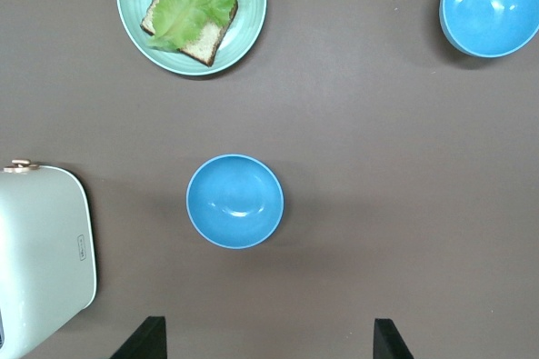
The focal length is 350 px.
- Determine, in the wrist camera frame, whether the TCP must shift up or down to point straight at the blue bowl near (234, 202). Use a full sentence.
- Per the wrist feed, pointing the jaws at the blue bowl near (234, 202) needs a move up.
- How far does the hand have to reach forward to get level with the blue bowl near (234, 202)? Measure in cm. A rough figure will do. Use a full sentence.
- The gripper's remaining advance to be level with the blue bowl near (234, 202) is 37 centimetres.
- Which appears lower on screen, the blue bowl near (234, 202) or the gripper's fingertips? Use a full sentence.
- In the shot, the gripper's fingertips appear lower than the blue bowl near (234, 202).
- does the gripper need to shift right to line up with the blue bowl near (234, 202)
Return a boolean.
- False
